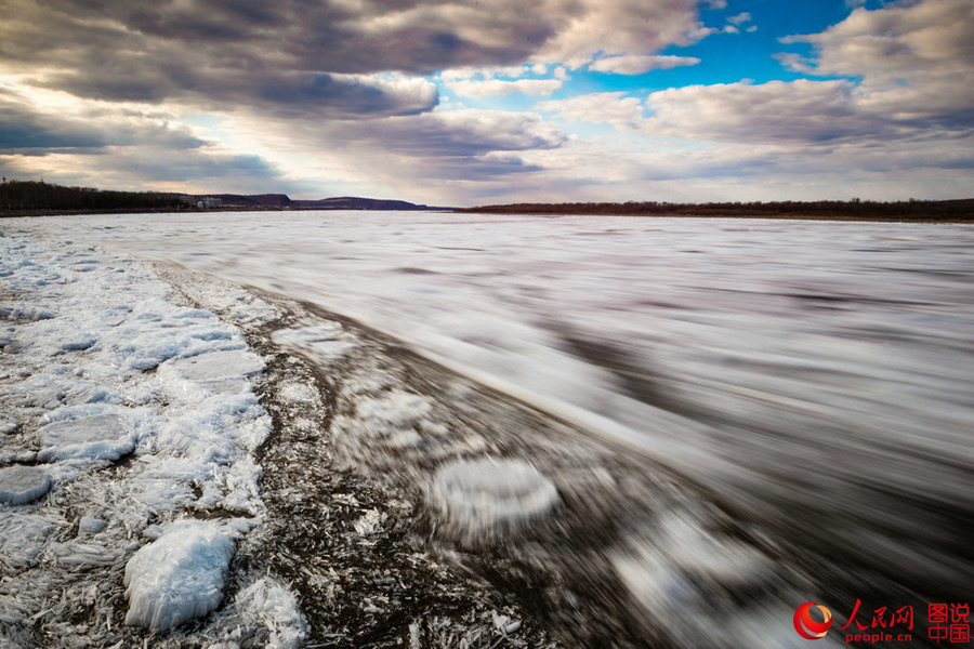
Q: I want the one farther from the camera, the broken ice sheet @ [178, 575] or the ice chunk @ [490, 495].
A: the ice chunk
Q: Estimate the broken ice sheet @ [178, 575]'s real width, not how big it looks in the image.
A: 0.29 metres
Q: Roughly how long would you say the ice chunk @ [490, 495] is?
A: 0.55 metres
